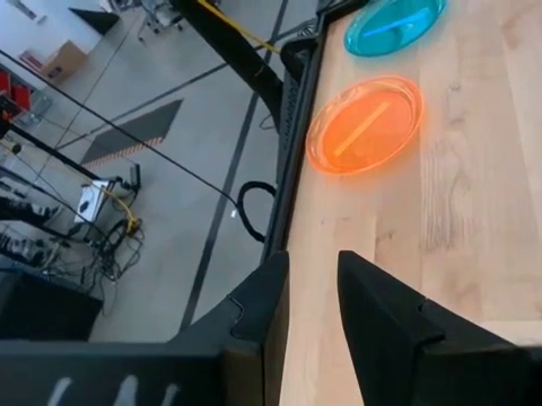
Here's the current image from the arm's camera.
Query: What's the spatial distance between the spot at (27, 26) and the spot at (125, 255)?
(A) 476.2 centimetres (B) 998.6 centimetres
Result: (A)
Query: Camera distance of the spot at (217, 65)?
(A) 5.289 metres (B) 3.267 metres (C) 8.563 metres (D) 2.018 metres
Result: (B)
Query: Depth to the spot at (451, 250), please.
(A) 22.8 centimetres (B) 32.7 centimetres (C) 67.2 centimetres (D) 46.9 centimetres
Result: (B)
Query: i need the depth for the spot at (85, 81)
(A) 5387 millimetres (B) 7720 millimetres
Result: (A)
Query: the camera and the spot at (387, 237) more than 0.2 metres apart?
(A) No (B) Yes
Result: (B)
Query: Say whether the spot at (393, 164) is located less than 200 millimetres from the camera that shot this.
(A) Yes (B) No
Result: (B)
